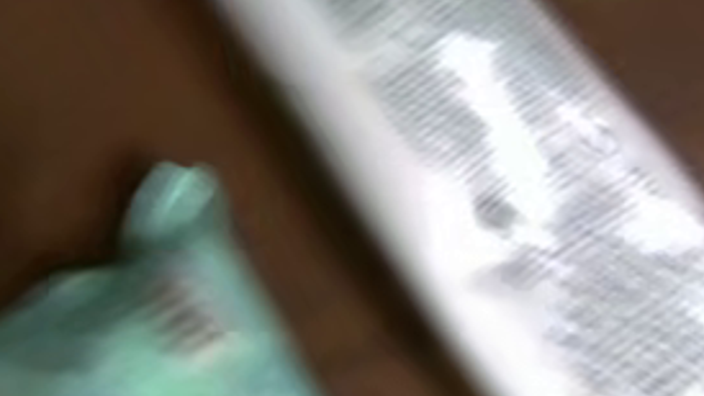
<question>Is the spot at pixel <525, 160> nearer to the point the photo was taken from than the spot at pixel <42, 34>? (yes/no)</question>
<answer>Yes</answer>
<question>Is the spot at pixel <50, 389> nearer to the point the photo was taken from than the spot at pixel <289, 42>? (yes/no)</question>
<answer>No</answer>
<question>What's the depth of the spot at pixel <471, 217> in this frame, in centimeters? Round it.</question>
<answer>18cm</answer>
